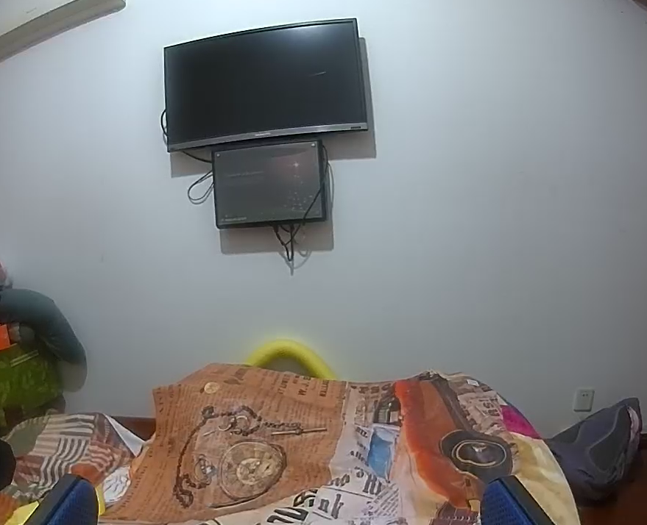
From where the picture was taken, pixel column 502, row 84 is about 1.51m away.
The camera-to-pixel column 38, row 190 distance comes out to 1.71m.
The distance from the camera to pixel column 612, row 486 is 1.18m.
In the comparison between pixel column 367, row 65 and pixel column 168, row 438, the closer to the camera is pixel column 168, row 438.
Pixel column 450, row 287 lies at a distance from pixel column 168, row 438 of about 1.12m.
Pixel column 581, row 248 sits 1.53m from the camera.
